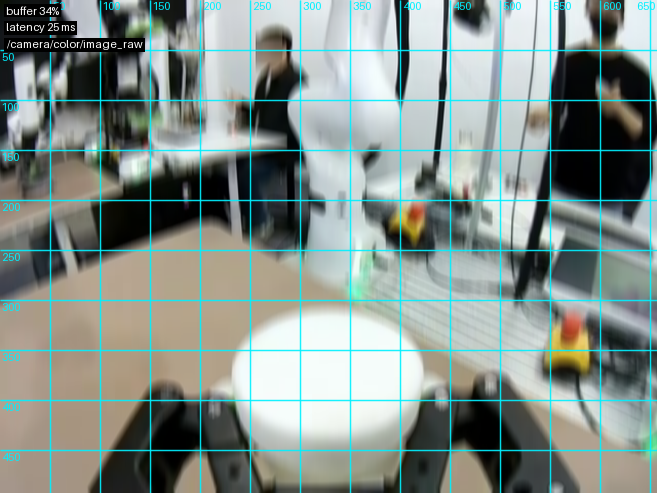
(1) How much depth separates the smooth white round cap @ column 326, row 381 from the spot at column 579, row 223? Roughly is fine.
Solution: about 86 cm
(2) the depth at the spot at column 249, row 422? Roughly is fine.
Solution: about 9 cm
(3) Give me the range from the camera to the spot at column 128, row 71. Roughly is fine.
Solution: about 30 cm
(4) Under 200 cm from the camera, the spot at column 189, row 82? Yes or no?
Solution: no
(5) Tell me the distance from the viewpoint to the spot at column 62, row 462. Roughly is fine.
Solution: about 25 cm
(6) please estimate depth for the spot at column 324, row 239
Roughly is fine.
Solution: about 74 cm
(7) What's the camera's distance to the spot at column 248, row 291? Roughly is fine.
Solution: about 52 cm
